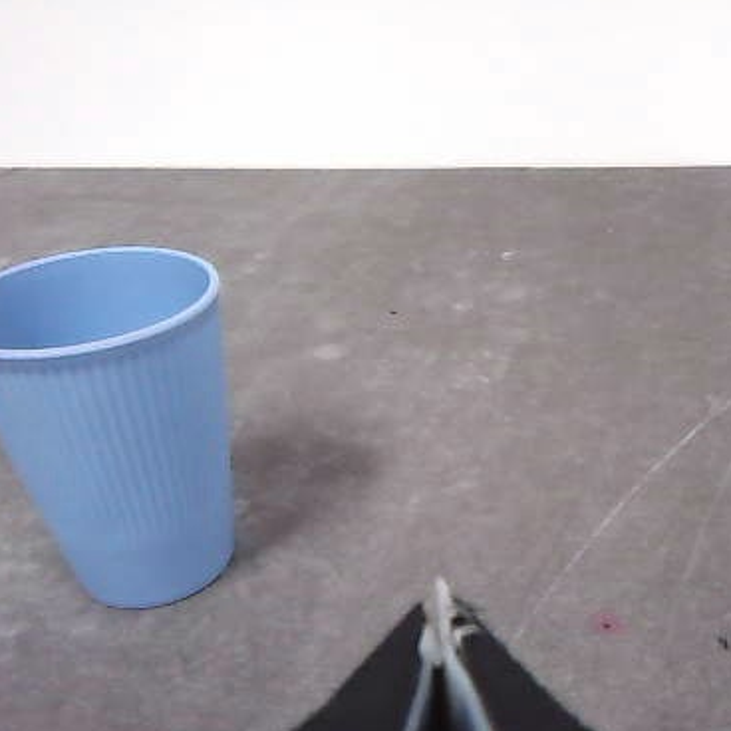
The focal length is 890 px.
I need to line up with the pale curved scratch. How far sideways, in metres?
Close to 0.088 metres to the right.

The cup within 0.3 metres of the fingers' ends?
yes

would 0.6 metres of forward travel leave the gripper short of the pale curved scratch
no

